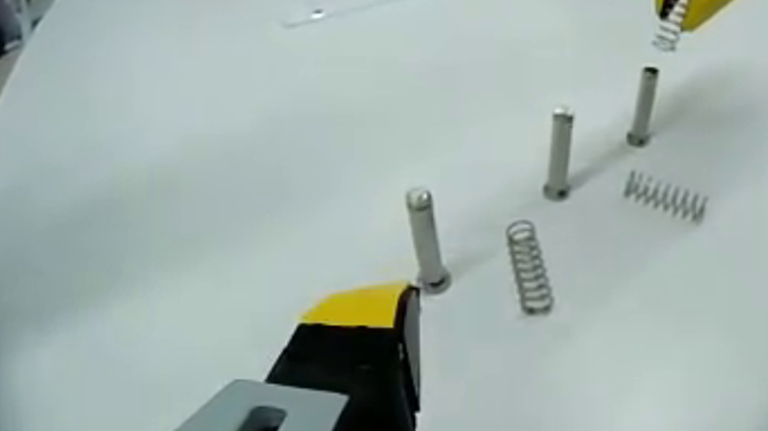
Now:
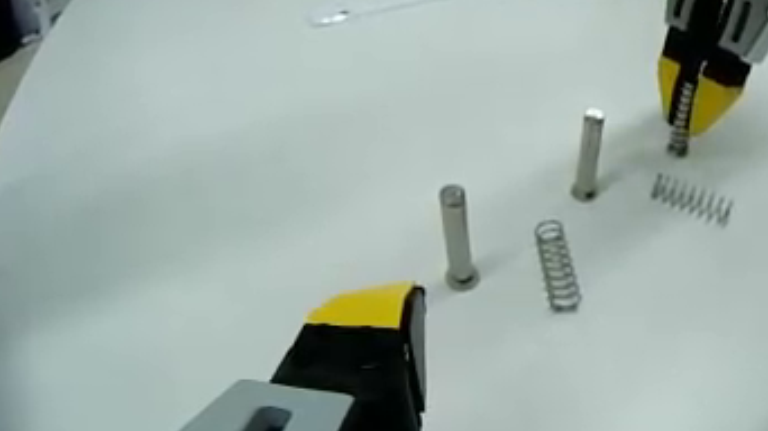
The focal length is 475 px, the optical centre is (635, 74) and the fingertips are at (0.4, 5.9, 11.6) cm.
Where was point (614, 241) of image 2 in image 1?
[587, 241]
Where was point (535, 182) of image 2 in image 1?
[506, 182]
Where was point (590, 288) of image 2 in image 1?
[563, 289]
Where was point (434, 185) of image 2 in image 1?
[401, 188]
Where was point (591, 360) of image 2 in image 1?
[570, 362]
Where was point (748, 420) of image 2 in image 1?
[730, 424]
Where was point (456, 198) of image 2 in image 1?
[423, 201]
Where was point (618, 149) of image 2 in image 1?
[589, 147]
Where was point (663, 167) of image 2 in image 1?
[636, 164]
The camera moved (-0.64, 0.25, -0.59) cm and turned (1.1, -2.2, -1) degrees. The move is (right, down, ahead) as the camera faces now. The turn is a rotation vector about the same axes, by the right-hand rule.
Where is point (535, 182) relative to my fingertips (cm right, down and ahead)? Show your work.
Match in image 1: (506, 182)
Lens distortion: too large to triangulate
Depth ≈ 28.9 cm
Right of the camera ≈ -6.3 cm
Down from the camera ≈ 6.8 cm
From the fingertips = (right, down, depth) - fingertips = (-6.3, 6.8, 28.9) - (0.4, 5.9, 11.6) = (-6.7, 0.9, 17.3) cm
Would the fingertips close on that exact spot? no
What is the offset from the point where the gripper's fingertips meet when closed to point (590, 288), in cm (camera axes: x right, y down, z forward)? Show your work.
Match in image 1: (563, 289)
Lens distortion: too large to triangulate
Depth ≈ 22.1 cm
Right of the camera ≈ -2.2 cm
Down from the camera ≈ 10.8 cm
From the fingertips = (right, down, depth) - fingertips = (-2.2, 10.8, 22.1) - (0.4, 5.9, 11.6) = (-2.6, 4.9, 10.5) cm
Would the fingertips close on that exact spot? no
